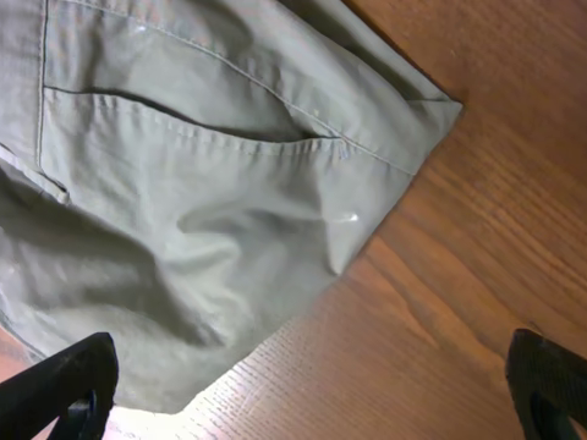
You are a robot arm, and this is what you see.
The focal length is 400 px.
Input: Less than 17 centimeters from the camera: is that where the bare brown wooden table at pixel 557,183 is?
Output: Nope.
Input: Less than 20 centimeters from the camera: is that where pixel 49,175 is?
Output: Nope.
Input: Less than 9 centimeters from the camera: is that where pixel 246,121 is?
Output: Nope.
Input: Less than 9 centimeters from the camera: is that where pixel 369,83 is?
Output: Nope.
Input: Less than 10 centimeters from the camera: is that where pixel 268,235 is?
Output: Nope.
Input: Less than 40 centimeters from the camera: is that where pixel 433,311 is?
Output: Yep.
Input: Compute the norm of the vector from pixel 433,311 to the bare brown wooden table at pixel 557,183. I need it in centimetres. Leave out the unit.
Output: 10.3
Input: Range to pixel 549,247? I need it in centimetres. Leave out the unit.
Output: 22.6
